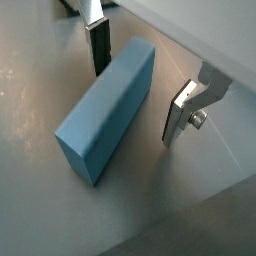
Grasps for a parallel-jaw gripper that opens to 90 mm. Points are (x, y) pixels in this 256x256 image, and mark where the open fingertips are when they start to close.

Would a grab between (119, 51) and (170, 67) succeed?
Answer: No

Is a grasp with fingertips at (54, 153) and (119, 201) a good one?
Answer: No

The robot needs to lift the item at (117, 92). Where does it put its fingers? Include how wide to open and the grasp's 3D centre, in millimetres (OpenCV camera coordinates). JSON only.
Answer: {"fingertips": [[74, 104], [129, 195]], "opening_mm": 84, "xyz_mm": [-23, 10, 132]}

